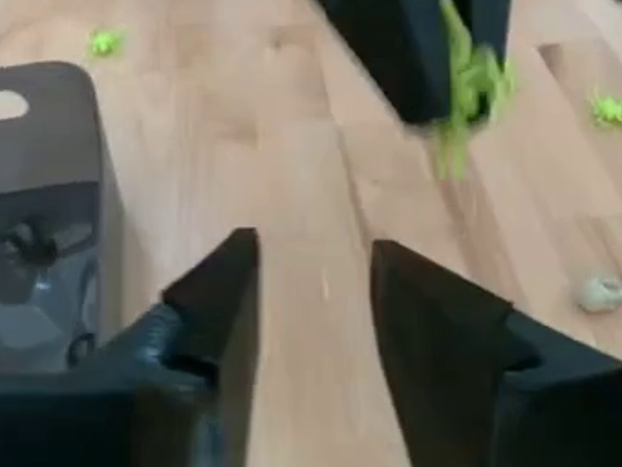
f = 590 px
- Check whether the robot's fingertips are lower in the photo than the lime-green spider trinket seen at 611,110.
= yes
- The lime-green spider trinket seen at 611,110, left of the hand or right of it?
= right
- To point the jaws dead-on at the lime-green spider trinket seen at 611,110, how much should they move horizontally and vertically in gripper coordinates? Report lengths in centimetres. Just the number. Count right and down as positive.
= [19.8, 3.4]
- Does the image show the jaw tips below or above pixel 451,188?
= below
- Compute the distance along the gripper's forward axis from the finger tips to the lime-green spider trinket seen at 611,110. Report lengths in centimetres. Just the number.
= 24.0
